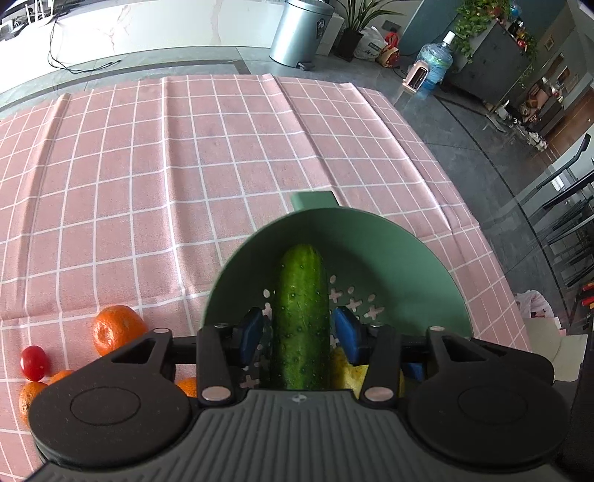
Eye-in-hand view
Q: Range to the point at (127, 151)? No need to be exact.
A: 25 centimeters
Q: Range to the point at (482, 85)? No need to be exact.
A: 202 centimeters
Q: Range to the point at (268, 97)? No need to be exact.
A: 37 centimeters
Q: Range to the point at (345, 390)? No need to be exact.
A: 6 centimeters
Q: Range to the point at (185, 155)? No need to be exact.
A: 27 centimeters
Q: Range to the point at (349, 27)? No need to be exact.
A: 138 centimeters
